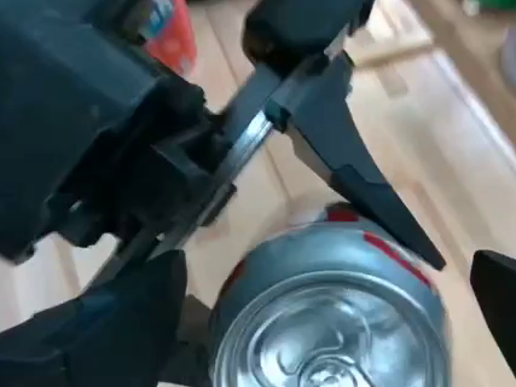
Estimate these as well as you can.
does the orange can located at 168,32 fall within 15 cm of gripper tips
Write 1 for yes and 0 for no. 0
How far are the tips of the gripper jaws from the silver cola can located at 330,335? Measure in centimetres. 2.0 cm
